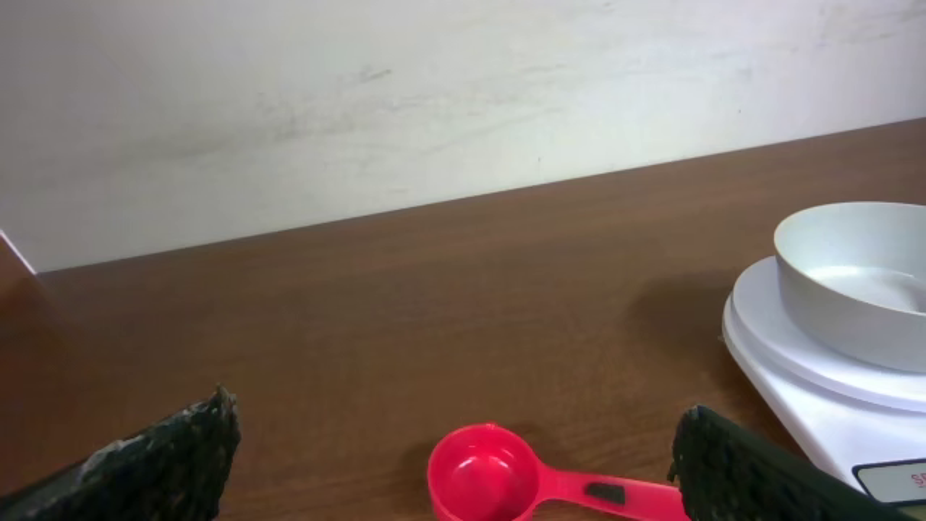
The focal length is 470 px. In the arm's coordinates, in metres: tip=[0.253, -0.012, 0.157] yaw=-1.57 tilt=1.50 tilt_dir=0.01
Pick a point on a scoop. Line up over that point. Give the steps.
Scoop: at (489, 479)
Where the gripper would land: below the picture
Offset right in the picture ≈ -0.011 m
Offset up in the picture ≈ 0.099 m
Picture right, in the arm's axes = (cos(yaw), sin(yaw)) = (cos(-1.57), sin(-1.57)) = (0.001, -1.000)
Picture up, in the arm's axes = (-sin(yaw), cos(yaw)) = (1.000, 0.001)
Move = offset right × picture right + offset up × picture up = -0.011 × (0.001, -1.000) + 0.099 × (1.000, 0.001) = (0.099, 0.011) m
Target = tip + move = (0.253, -0.012) + (0.099, 0.011) = (0.352, -0.001) m
Length of the move = √(0.099² + 0.011²) = 0.100 m
Lined up before moving (within 0.02 m)? 0.100 ≥ 0.02, so no
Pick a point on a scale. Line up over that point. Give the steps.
Scale: at (847, 404)
Where the gripper would land: below the picture
Offset right in the picture ≈ 0.181 m
Offset up in the picture ≈ 0.110 m
Picture right, in the arm's axes = (cos(yaw), sin(yaw)) = (cos(-1.57), sin(-1.57)) = (0.001, -1.000)
Picture up, in the arm's axes = (-sin(yaw), cos(yaw)) = (1.000, 0.001)
Move = offset right × picture right + offset up × picture up = 0.181 × (0.001, -1.000) + 0.110 × (1.000, 0.001) = (0.110, -0.181) m
Target = tip + move = (0.253, -0.012) + (0.110, -0.181) = (0.363, -0.193) m
Length of the move = √(0.110² + (-0.181)²) = 0.212 m
Lined up before moving (within 0.02 m)? 0.212 ≥ 0.02, so no
